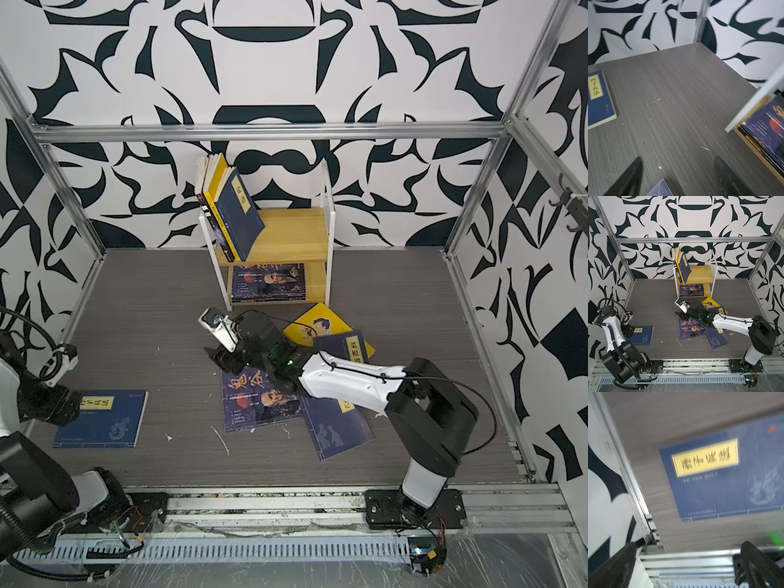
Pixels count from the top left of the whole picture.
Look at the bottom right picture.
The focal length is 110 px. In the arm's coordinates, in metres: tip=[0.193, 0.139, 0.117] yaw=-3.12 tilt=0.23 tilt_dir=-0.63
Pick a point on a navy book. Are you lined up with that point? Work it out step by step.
Navy book: at (731, 468)
Spot straight below the gripper: (697, 499)
Error right in the picture ≈ 0.047 m
Error up in the picture ≈ 0.050 m
Picture right, in the arm's axes = (cos(yaw), sin(yaw)) = (cos(-3.12), sin(-3.12)) = (-1.000, -0.022)
Picture up, in the arm's axes = (-sin(yaw), cos(yaw)) = (0.022, -1.000)
Move = error right × picture right + error up × picture up = 0.047 × (-1.000, -0.022) + 0.050 × (0.022, -1.000) = (-0.046, -0.051) m
Goal = tip + move = (0.193, 0.139) + (-0.046, -0.051) = (0.147, 0.088) m
Distance to move = √((-0.046)² + (-0.051)²) = 0.069 m
Lined up (within 0.02 m)? 0.069 ≥ 0.02, so no
